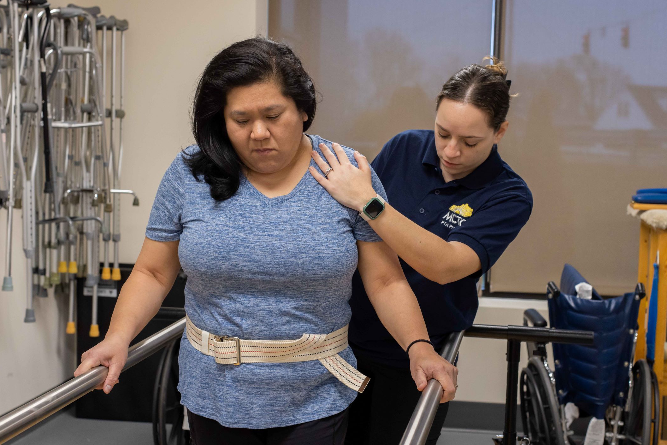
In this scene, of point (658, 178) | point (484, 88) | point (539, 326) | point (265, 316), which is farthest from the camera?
point (658, 178)

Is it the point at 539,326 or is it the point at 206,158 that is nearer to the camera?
the point at 206,158

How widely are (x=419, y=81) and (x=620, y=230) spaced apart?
127 cm

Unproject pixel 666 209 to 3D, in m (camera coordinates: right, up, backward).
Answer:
(1.34, 0.05, -2.54)

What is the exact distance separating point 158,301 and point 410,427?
53cm

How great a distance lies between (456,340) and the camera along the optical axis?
1.39 meters

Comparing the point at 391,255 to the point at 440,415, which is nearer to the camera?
the point at 391,255

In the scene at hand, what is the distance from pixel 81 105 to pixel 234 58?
211 cm

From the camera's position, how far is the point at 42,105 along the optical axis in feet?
8.80

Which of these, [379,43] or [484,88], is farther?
[379,43]

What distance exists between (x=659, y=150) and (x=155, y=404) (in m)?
2.66

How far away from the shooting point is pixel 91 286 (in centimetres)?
304

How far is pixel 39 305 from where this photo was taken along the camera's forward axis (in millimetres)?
3061

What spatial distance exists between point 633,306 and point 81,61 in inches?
101

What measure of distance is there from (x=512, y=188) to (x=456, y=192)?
0.42 ft

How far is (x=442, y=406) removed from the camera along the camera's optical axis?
1.51 metres

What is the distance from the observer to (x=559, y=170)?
3.20m

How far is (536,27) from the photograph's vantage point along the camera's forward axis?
3148 mm

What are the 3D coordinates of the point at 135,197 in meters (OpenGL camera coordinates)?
(-0.92, 0.12, -2.96)

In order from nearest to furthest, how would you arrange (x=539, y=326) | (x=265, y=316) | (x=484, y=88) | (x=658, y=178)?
1. (x=265, y=316)
2. (x=484, y=88)
3. (x=539, y=326)
4. (x=658, y=178)

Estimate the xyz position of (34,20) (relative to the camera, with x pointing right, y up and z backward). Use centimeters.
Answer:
(-122, 82, -261)

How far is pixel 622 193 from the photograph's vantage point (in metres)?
3.18

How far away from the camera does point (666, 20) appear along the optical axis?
10.1ft
